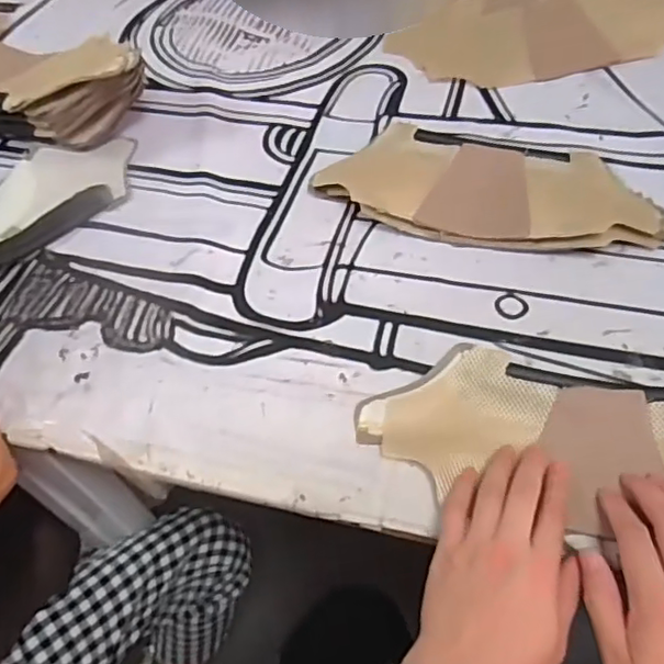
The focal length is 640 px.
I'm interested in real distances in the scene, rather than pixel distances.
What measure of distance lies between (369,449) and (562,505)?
5.95 inches

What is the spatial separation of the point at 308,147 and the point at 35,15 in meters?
0.557

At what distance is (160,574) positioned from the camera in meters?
0.778

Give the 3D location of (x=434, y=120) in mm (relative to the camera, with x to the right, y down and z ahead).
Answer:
(120, -249, 737)

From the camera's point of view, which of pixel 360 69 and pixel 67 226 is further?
pixel 360 69

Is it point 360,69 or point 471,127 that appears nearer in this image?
point 471,127

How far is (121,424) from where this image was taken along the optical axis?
556 mm

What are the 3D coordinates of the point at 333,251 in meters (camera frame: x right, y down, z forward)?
(0.001, -0.081, 0.646)

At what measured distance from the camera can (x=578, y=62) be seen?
744 mm

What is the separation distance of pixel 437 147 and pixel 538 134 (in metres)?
0.132

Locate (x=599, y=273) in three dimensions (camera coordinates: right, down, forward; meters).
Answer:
(0.253, -0.055, 0.592)

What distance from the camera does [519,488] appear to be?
45.5 cm

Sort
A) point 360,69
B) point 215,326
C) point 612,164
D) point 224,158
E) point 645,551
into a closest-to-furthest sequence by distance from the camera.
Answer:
1. point 645,551
2. point 215,326
3. point 612,164
4. point 224,158
5. point 360,69

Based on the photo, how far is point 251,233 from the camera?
672mm

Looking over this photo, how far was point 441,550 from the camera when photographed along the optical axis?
44.6cm

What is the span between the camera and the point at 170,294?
632mm

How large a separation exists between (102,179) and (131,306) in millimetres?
194

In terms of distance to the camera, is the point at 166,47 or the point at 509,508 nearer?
the point at 509,508

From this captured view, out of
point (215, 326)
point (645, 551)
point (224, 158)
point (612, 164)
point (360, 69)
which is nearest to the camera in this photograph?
point (645, 551)

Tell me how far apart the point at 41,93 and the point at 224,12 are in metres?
0.351

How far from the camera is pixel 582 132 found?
0.699 meters

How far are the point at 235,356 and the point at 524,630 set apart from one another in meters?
0.321

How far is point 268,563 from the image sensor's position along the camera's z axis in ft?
3.773
